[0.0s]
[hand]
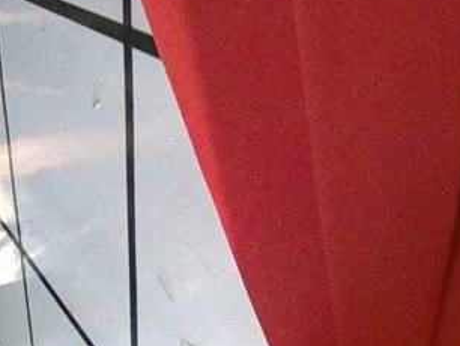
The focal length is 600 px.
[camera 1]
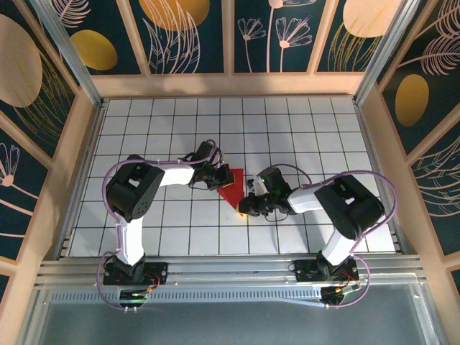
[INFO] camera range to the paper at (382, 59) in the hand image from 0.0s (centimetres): 6.6
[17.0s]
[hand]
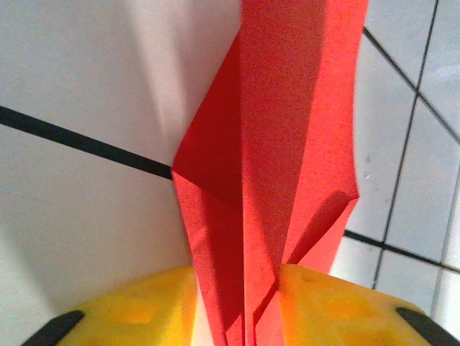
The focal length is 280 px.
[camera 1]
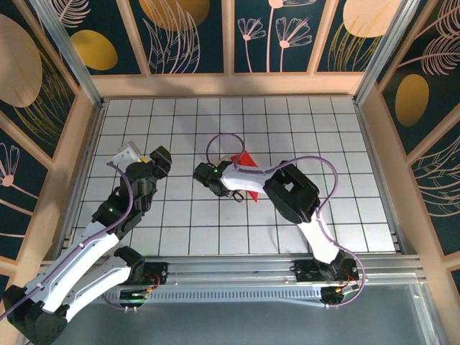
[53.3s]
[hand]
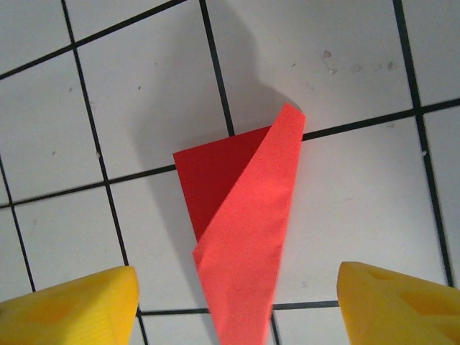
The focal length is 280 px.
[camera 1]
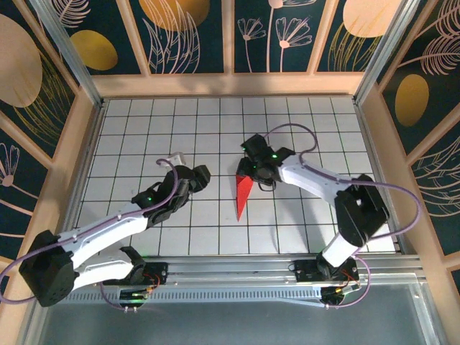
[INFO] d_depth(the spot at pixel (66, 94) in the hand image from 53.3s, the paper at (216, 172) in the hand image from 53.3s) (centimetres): 3.2
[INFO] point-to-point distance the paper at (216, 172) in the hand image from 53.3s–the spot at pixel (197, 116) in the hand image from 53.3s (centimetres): 3.8
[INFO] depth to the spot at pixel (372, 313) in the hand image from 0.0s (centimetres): 7.5
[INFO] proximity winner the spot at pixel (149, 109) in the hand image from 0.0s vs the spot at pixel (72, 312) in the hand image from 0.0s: spot at pixel (149, 109) in the hand image from 0.0s
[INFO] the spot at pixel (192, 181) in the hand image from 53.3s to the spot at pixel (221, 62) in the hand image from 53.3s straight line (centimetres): 7.5
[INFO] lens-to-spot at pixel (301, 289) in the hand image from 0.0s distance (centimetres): 8.6
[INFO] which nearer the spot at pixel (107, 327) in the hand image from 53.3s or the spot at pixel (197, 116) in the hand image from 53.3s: spot at pixel (107, 327) in the hand image from 53.3s
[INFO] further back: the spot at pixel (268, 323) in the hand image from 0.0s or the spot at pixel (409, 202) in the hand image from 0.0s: spot at pixel (268, 323) in the hand image from 0.0s
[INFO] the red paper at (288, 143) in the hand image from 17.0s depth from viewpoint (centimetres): 11.2
